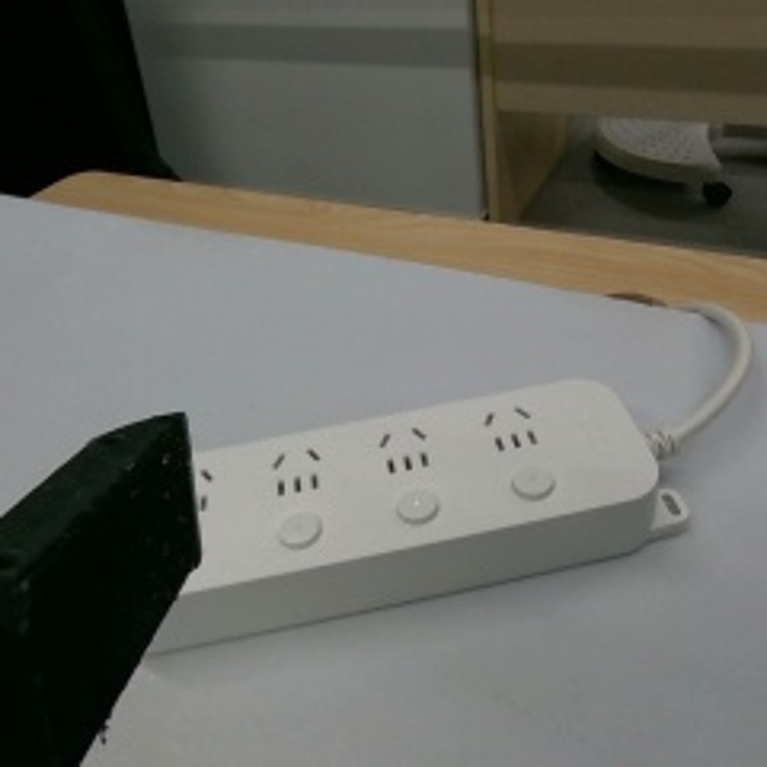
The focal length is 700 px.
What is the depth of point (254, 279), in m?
0.442
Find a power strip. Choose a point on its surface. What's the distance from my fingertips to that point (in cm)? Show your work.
Where the fingertips would meet: at (478, 437), depth: about 11.2 cm
Power strip: at (381, 512), depth: about 24.9 cm
Forward = object depth - fingertip depth = 24.9 - 11.2 = 13.7 cm
Right of the fingertips: about -2.3 cm
Down from the fingertips: about 3.7 cm
Total distance = sqrt(forward^2 + right^2 + down^2) = sqrt(13.7^2 + (-2.3)^2 + 3.7^2) = 14.4 cm
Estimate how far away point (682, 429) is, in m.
0.281
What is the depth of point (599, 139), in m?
1.855
